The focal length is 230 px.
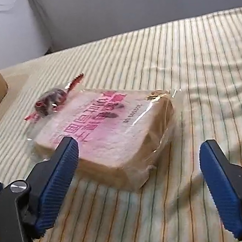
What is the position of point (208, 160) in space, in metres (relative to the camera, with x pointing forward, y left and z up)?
(0.103, -0.041, -0.020)

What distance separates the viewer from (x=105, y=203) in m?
0.160

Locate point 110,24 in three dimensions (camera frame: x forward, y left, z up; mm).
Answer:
(757, 42, 342)

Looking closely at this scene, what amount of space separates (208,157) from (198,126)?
7.9 cm

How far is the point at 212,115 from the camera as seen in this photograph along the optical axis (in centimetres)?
18.2

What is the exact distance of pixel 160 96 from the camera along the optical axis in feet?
0.575

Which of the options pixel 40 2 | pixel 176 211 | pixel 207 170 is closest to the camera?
pixel 207 170

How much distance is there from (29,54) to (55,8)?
0.196 meters

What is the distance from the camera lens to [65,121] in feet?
0.631

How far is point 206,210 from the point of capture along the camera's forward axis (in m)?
0.130

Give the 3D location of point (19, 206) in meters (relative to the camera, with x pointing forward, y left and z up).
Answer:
(0.072, 0.036, -0.031)

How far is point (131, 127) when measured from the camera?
0.160m

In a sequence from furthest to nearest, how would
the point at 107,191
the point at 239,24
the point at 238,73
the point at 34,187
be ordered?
1. the point at 239,24
2. the point at 238,73
3. the point at 107,191
4. the point at 34,187

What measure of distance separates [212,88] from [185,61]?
0.062m

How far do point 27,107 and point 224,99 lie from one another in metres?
0.248

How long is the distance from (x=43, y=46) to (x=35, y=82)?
527mm

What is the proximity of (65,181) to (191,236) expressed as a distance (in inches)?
3.25

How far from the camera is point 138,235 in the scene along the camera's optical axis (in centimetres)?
13.5

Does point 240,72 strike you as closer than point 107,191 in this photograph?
No

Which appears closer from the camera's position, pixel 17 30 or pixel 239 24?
pixel 239 24

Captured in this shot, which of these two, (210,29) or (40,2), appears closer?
(210,29)

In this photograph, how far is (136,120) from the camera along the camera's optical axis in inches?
6.44

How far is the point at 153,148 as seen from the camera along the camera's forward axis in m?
0.157
